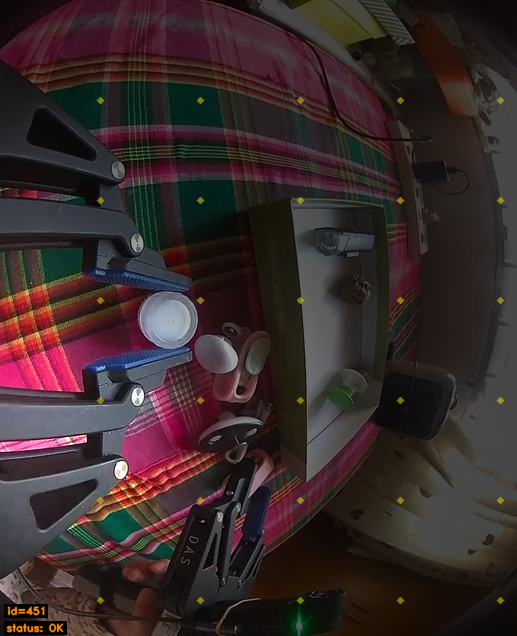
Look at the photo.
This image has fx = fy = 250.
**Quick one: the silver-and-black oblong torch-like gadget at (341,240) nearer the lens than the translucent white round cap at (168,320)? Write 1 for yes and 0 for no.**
0

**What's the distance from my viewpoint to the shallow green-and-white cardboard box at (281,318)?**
~15.0 centimeters

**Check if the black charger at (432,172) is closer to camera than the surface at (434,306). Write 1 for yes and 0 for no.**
1

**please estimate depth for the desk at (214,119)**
~11.7 centimeters

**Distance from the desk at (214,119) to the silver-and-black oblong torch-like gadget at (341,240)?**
~12.4 centimeters

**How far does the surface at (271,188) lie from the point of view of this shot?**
~15.4 centimeters

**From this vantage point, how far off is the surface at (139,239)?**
~7.6 centimeters

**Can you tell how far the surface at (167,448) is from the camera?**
~14.0 centimeters

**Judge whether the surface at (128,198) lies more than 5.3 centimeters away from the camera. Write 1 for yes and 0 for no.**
1

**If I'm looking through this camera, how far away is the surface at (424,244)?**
~35.8 centimeters

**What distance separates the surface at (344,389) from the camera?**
~22.5 centimeters

